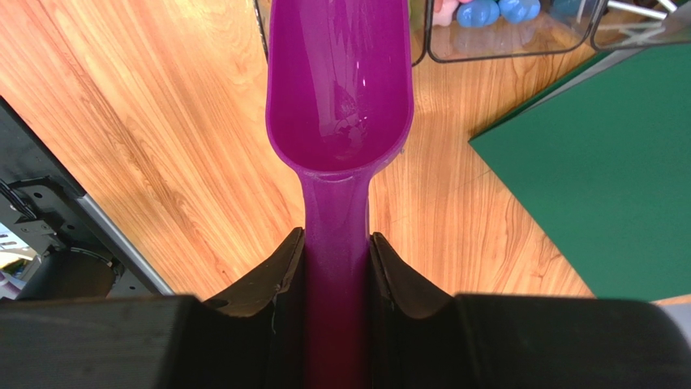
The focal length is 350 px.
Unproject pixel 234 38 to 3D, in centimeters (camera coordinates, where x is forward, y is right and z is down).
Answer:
(22.2, -6.8, -9.8)

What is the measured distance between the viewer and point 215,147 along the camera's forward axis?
0.276 meters

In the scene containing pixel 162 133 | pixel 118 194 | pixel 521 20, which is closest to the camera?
pixel 521 20

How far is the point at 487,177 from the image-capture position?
30.5 centimetres

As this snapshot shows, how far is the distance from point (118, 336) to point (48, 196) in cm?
35.0

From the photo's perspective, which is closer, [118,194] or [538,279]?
[118,194]

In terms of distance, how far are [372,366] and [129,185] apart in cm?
28.3

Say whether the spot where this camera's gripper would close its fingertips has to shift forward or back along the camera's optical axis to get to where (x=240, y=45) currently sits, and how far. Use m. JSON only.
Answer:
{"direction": "forward", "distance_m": 0.076}

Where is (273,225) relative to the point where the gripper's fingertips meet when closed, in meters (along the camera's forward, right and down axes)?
(0.189, -0.065, 0.015)

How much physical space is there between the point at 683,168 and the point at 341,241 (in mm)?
296

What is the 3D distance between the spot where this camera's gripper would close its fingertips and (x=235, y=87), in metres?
0.150

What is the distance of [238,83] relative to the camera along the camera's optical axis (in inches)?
9.55

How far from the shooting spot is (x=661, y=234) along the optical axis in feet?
1.027

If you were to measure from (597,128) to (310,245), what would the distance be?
250 millimetres

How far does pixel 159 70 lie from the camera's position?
234mm

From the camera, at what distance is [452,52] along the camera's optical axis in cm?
23.1

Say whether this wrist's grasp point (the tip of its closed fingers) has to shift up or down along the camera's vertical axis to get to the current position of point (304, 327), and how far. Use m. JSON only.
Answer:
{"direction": "down", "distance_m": 0.025}

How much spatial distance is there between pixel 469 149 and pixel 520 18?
0.355ft

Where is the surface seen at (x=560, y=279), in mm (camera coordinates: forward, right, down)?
(414, 261, 105)

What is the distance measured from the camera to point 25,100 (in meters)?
0.245

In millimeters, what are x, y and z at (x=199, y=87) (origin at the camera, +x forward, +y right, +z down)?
(243, -99, -74)

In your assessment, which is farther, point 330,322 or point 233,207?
point 233,207

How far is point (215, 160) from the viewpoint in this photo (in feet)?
0.936

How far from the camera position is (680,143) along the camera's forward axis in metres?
0.247

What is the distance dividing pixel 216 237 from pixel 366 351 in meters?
0.274

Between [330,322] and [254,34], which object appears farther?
[254,34]

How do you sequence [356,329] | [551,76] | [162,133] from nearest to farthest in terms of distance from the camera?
[356,329]
[551,76]
[162,133]
